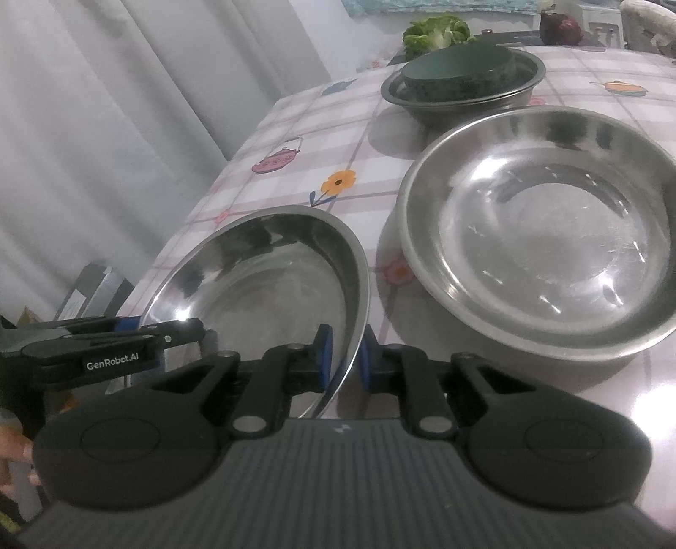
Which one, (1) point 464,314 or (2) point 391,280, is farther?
(2) point 391,280

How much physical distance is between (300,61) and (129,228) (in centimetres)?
125.4

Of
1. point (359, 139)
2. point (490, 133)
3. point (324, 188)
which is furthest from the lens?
point (359, 139)

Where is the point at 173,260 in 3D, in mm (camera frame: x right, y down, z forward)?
(-199, 3, 337)

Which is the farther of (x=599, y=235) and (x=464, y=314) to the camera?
(x=599, y=235)

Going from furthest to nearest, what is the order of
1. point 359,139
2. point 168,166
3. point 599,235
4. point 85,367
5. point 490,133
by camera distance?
point 168,166 > point 359,139 > point 490,133 > point 599,235 > point 85,367

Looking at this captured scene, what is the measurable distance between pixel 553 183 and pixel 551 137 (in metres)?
0.039

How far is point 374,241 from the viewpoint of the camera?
0.222 meters

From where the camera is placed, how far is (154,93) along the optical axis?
97.6cm

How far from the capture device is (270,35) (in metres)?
1.399

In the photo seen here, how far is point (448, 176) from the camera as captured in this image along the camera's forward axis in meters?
0.206

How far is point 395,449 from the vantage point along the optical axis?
0.049 m

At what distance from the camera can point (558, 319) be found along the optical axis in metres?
0.132

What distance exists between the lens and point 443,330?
0.158 m

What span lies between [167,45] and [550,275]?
4.886 feet

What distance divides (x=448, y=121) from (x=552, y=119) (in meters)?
0.092

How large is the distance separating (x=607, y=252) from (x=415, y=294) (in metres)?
0.123

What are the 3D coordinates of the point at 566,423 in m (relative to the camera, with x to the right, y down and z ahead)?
(0.047, 0.034, 0.046)

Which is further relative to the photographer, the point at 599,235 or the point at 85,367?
the point at 599,235

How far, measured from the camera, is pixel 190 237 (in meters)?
0.354

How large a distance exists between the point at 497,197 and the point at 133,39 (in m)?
1.372

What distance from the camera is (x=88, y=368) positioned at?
115mm

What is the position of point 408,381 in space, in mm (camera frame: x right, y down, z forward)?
(17, 32, 75)
